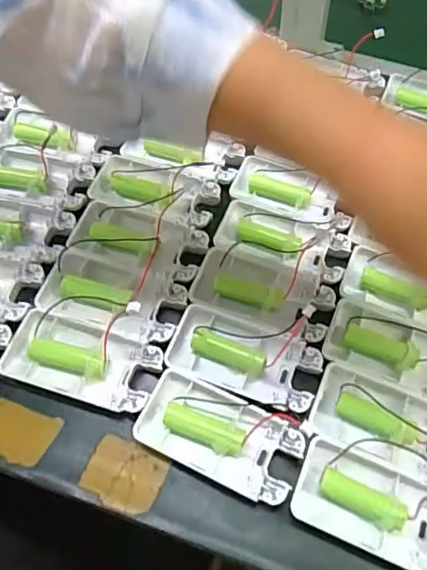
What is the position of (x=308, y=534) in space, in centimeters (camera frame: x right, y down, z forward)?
(5.3, 13.6, 29.0)

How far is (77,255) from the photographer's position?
14.25 inches

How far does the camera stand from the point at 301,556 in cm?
28.6

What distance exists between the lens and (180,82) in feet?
0.68

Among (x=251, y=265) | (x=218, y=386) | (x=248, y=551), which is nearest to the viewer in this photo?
(x=248, y=551)

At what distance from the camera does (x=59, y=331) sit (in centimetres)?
34.6

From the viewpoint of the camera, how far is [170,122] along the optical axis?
23.3 centimetres

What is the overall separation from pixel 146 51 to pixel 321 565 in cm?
27.2

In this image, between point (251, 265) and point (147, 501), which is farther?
point (251, 265)

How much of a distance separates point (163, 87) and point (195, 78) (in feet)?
0.06

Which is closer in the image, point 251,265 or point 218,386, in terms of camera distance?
point 218,386

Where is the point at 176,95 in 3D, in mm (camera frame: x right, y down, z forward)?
(-16, -82, 213)

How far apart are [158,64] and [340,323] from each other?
212mm

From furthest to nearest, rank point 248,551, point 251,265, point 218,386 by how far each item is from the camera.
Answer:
point 251,265 > point 218,386 > point 248,551

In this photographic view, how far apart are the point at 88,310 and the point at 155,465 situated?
0.11 meters

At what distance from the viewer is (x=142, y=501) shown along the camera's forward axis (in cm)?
30.4

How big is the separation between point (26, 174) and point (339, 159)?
0.940 ft

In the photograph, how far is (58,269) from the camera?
35.8cm

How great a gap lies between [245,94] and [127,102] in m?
0.06

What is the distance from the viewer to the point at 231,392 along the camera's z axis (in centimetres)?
31.9

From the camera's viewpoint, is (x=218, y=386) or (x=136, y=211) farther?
(x=136, y=211)

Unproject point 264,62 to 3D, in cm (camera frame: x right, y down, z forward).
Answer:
(2.0, -8.8, 19.1)

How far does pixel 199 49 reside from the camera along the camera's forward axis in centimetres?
19.5
